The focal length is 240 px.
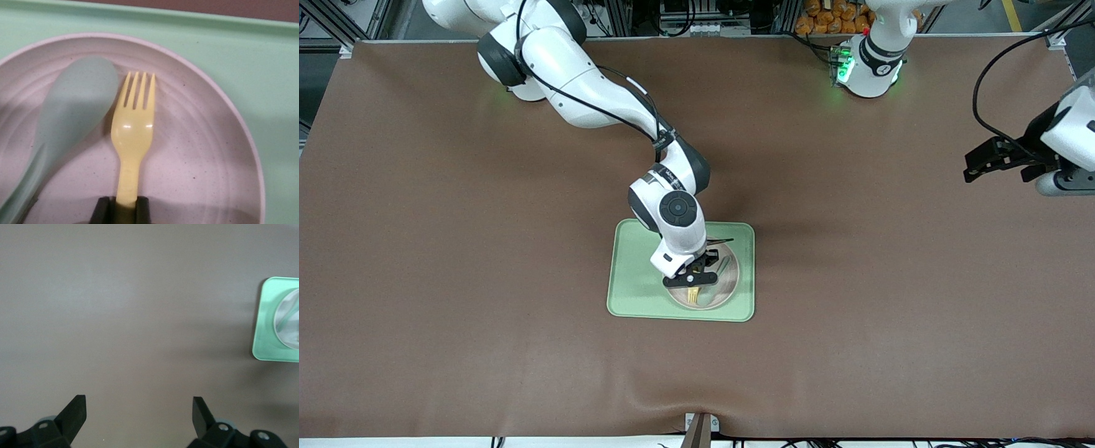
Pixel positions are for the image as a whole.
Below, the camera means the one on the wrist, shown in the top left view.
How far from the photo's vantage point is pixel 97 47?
5.46 inches

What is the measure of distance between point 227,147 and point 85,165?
0.093 metres

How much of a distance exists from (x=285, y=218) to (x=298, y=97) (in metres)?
0.084

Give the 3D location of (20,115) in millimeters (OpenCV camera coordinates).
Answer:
(-85, 3, 152)

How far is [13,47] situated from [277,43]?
180 mm

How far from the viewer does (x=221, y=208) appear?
15.7 centimetres

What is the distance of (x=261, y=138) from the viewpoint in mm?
163

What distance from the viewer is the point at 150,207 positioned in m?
0.158

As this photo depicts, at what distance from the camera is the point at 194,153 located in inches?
6.28

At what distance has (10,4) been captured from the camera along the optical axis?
15.5 centimetres

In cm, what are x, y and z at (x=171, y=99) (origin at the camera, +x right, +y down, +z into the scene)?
(1.4, -0.8, 15.6)

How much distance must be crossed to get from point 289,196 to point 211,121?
79 mm

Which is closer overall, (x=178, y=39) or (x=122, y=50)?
(x=122, y=50)

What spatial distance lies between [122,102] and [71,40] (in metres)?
0.047

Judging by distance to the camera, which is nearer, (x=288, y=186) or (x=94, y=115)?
(x=94, y=115)

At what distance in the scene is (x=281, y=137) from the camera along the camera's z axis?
16.3 cm

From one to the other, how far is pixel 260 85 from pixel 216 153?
55 mm

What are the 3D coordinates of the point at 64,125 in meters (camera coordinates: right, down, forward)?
(-0.048, 0.008, 0.131)

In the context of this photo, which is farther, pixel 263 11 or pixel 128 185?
pixel 263 11

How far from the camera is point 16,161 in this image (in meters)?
0.154

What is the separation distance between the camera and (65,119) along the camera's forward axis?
0.130 m
